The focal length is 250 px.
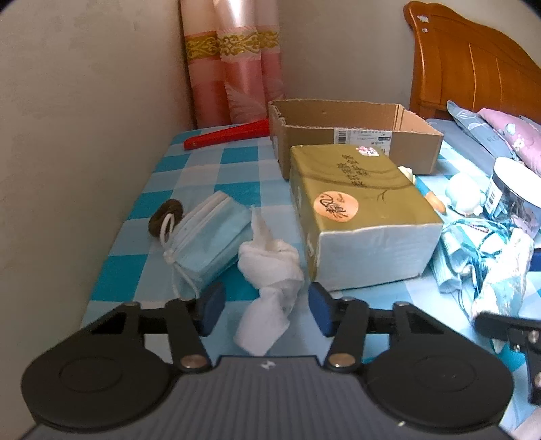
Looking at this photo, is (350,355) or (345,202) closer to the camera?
(350,355)

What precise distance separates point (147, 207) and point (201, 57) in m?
0.438

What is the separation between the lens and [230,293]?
0.188 metres

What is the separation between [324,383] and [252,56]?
56.2 cm

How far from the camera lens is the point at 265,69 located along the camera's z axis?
1.809 ft

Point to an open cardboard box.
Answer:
(355,132)

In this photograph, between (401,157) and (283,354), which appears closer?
(283,354)

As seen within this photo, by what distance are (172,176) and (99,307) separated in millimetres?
216

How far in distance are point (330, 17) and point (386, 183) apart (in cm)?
111.0

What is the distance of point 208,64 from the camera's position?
1.664 ft

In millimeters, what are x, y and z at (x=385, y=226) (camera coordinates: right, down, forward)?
(74, -1, 147)

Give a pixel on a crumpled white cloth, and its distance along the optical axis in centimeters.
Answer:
[268, 271], 16.5 centimeters

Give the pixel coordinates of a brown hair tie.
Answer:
[173, 207]

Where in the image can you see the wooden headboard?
(473,68)

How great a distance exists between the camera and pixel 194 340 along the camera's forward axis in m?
0.070

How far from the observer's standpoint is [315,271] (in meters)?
0.168

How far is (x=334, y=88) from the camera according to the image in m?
1.032

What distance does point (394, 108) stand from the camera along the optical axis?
14.23 inches

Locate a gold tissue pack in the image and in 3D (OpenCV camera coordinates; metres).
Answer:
(358,210), at (0.059, -0.011, 0.157)

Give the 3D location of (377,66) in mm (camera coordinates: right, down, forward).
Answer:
(527, -776, 949)

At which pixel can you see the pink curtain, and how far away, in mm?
(233, 68), 468 mm

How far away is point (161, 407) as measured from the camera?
4.1 cm

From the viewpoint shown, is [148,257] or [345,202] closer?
[345,202]
